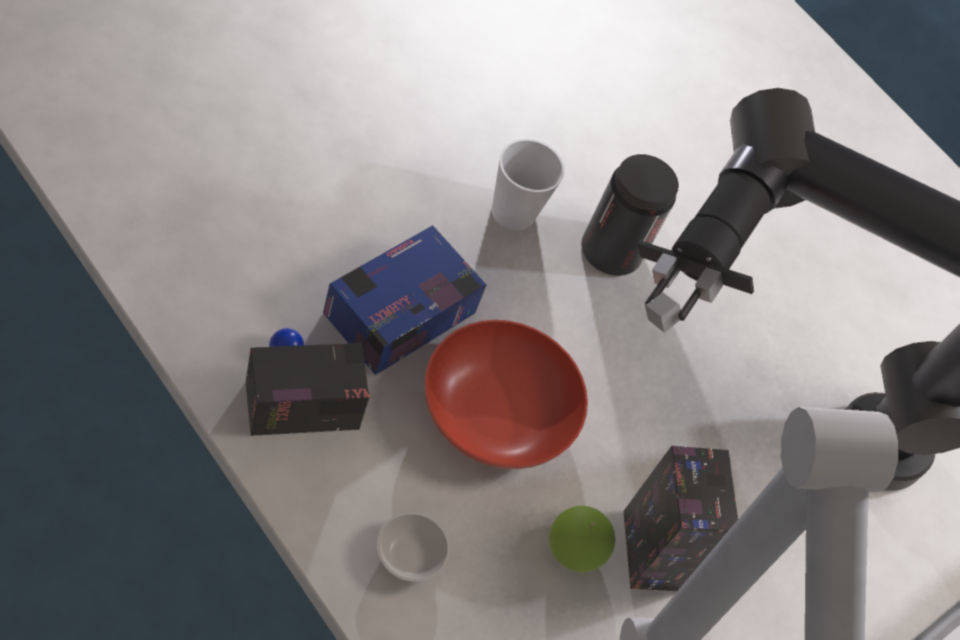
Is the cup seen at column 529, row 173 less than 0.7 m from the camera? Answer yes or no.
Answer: No.
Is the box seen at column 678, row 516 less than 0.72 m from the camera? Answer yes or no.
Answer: No.
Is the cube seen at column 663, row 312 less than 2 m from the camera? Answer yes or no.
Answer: Yes.
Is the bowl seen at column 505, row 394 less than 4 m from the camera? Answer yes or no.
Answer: Yes.
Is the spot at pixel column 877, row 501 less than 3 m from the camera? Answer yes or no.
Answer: Yes.
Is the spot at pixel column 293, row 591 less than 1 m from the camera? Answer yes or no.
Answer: No.
